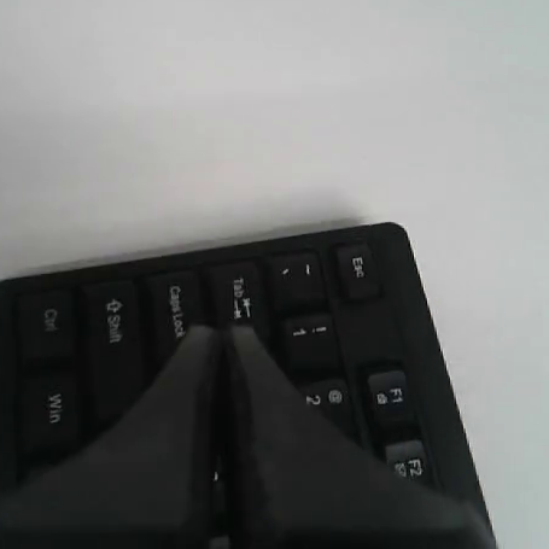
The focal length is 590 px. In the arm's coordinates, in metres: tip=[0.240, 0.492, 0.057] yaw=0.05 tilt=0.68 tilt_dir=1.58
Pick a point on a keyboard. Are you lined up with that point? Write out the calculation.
Keyboard: at (65, 349)
Spot straight below the gripper: (204, 413)
Gap right in the picture ≈ -0.041 m
Gap up in the picture ≈ 0.017 m
Picture right, in the arm's axes = (cos(yaw), sin(yaw)) = (cos(0.05), sin(0.05)) = (0.999, 0.050)
Picture up, in the arm's axes = (-sin(yaw), cos(yaw)) = (-0.050, 0.999)
Move = gap right * picture right + gap up * picture up = -0.041 * (0.999, 0.050) + 0.017 * (-0.050, 0.999) = (-0.042, 0.015) m
Goal = tip + move = (0.240, 0.492) + (-0.042, 0.015) = (0.198, 0.507) m
Distance to move = sqrt((-0.042)^2 + 0.015^2) = 0.045 m
Lined up (within 0.02 m)? 0.045 >= 0.02, so no
